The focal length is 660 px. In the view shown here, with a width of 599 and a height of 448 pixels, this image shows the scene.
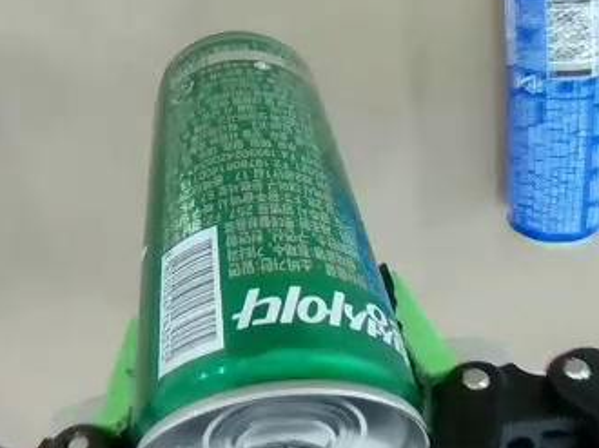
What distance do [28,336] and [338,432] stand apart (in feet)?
0.968

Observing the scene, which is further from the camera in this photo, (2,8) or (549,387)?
(2,8)

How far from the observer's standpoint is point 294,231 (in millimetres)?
121

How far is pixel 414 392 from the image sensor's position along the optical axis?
4.08 inches

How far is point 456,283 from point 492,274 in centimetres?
2.2

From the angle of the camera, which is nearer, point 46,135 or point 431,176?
point 46,135

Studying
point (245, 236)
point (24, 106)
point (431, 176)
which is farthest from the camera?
point (431, 176)

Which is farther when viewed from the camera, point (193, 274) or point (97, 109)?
point (97, 109)

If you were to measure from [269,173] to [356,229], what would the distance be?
2.1cm

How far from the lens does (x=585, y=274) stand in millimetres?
382

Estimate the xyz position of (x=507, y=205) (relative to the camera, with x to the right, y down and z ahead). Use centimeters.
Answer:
(10.4, -0.8, 31.9)

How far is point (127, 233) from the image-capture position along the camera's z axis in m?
0.323

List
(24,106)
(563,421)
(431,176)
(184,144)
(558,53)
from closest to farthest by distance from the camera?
(563,421) → (184,144) → (558,53) → (24,106) → (431,176)

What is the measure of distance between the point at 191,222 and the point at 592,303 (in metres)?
0.347

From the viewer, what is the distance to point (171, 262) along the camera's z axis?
0.122 metres

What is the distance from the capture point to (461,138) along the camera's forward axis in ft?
1.054

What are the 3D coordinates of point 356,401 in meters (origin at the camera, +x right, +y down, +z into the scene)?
(0.009, 0.028, 0.100)

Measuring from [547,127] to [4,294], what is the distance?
28.7 cm

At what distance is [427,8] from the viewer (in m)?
0.283

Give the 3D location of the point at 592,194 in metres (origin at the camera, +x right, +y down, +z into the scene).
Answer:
(0.139, -0.011, 0.291)

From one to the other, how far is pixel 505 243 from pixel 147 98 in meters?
0.209

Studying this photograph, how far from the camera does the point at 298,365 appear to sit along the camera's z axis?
0.098 meters

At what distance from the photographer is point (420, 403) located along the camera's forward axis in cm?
10.3
